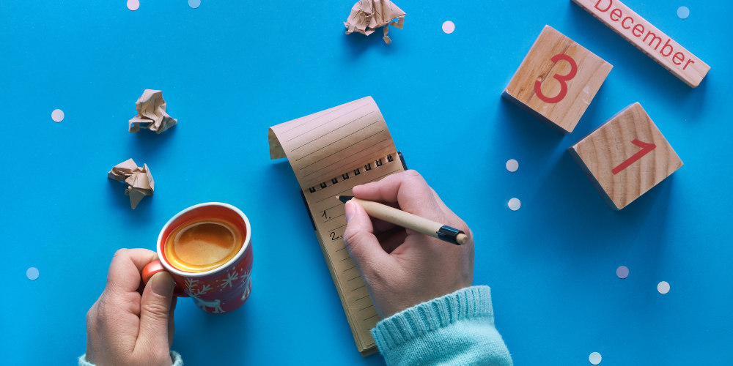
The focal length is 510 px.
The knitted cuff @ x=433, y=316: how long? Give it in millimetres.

About 90 mm.

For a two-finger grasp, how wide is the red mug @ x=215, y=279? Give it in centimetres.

About 7.8 cm.

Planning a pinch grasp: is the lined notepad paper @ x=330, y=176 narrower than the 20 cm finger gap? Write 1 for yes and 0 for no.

1

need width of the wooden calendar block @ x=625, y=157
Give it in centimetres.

About 7.0 cm.

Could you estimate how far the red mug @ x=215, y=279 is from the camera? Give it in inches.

About 13.6 in.

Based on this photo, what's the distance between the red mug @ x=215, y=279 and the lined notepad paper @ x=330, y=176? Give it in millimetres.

About 138 mm.

